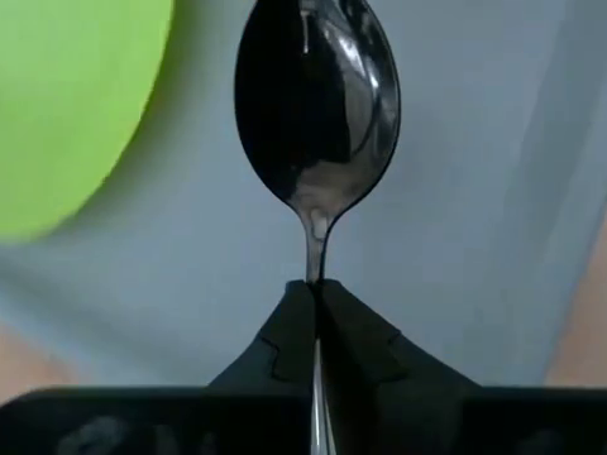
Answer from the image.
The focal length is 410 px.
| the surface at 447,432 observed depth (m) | 0.04 |
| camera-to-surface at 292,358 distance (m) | 0.06 |
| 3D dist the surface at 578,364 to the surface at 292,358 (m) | 0.11 |
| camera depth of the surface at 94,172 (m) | 0.19 |
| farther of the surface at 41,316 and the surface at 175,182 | surface at 41,316 |
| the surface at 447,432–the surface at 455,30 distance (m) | 0.13 |
